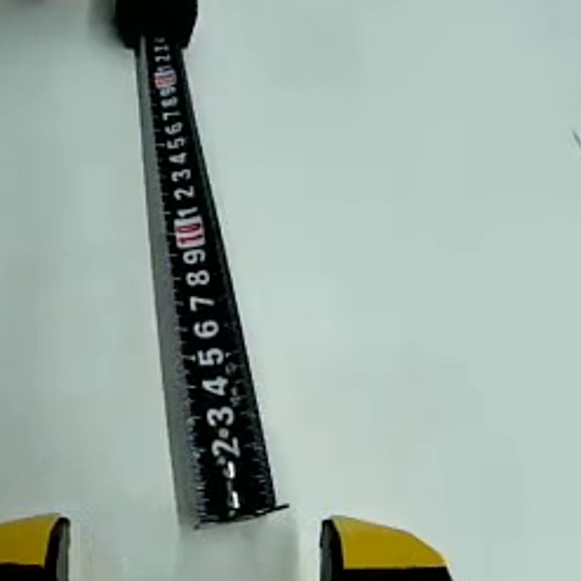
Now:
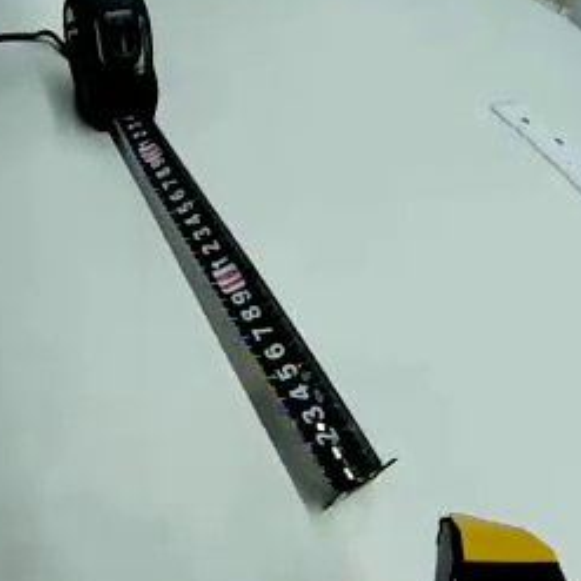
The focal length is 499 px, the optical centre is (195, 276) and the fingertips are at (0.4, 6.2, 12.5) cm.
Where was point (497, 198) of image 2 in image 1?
[549, 234]
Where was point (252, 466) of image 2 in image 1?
[137, 451]
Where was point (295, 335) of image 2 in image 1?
[234, 318]
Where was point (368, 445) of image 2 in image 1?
[267, 473]
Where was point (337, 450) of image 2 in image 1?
[233, 467]
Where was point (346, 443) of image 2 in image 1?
[245, 463]
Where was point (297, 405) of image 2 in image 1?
[206, 400]
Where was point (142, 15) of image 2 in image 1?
out of view
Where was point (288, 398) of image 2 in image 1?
[198, 388]
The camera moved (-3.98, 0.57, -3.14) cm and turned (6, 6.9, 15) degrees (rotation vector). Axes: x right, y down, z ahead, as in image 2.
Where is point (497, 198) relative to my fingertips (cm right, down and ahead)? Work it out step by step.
Same point in image 1: (549, 234)
Lens distortion: too large to triangulate
Estimated depth ≈ 27.3 cm
Right of the camera ≈ 19.2 cm
Down from the camera ≈ -4.9 cm
From the fingertips = (right, down, depth) - fingertips = (19.2, -4.9, 27.3) - (0.4, 6.2, 12.5) = (18.8, -11.1, 14.8) cm
Would closing now pinch that exact spot? no
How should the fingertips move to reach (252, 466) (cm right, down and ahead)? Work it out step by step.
Same point in image 1: (137, 451)
Lens distortion: small
Corrected for the turn = (137, 451) rotated by (-6, -6.9, -15) degrees = (129, 533)
Parallax in x = 129 - 252 = -123 px
Pixels from centre = 129 - 195 = -66 px
Depth = (focal length * move right - pixels from centre * move ahead) / parallax = (499 * (-3.98) - (-66) * (-3.14)) / (-123) = (-1986.02 - 207.24) / (-123) = -2193.26 / (-123) = 17.8 cm
Right of the camera ≈ 2.2 cm
Down from the camera ≈ 7.2 cm
From the fingertips = (right, down, depth) - fingertips = (2.2, 7.2, 17.8) - (0.4, 6.2, 12.5) = (1.8, 1.0, 5.3) cm
Would closing now pinch that exact spot? no
